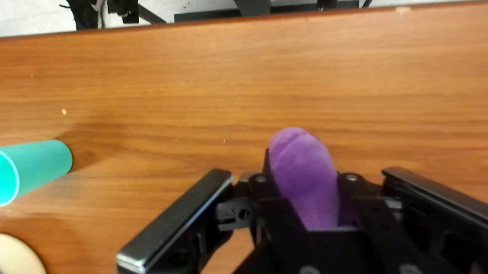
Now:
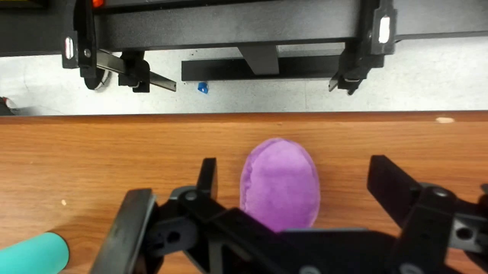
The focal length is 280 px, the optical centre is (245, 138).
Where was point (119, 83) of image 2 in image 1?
[109, 11]
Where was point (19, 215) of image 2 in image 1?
[25, 125]
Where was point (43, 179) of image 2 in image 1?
[44, 90]
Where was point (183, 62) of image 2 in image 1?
[176, 14]
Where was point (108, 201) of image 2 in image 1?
[105, 107]
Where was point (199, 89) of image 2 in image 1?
hidden
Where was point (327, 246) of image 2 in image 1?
on the gripper
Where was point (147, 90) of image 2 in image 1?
[136, 21]
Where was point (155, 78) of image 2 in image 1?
[143, 11]
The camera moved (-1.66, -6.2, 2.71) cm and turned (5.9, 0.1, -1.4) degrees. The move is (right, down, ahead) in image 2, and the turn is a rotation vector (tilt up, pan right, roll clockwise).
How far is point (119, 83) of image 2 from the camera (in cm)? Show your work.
Same point in image 1: (109, 11)
Lens distortion: small
With the camera's turn undone = (109, 11) rotated by (-5.9, -0.1, 1.4) degrees = (117, 41)
Disparity in y = 41 − 83 = -42 px
Pixels from centre = 41 − 138 = -97 px
Depth = (focal length × move down − pixels from centre × move ahead) ÷ disparity = (280 × (-6.2) − (-97) × 2.71) ÷ (-42) = (-1736 − (-262.87)) ÷ (-42) = -1473.13 ÷ (-42) = 35.1 cm
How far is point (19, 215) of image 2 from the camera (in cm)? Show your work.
Same point in image 1: (25, 125)
Lens distortion: small
With the camera's turn undone = (25, 125) rotated by (-5.9, -0.1, 1.4) degrees = (24, 148)
Disparity in y = 148 − 215 = -67 px
Pixels from centre = 148 − 138 = 10 px
Depth = (focal length × move down − pixels from centre × move ahead) ÷ disparity = (280 × (-6.2) − 10 × 2.71) ÷ (-67) = (-1736 − 27.1) ÷ (-67) = -1763.1 ÷ (-67) = 26.3 cm
